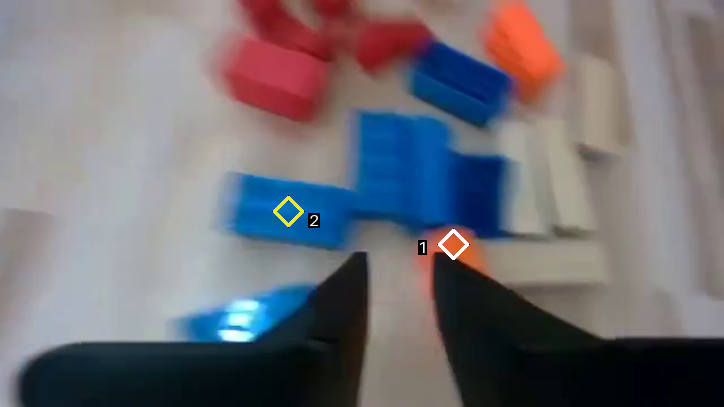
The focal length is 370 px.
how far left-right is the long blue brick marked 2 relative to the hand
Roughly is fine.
Left 50 millimeters.
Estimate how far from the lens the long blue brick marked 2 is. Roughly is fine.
About 192 millimeters.
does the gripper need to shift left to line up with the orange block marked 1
No.
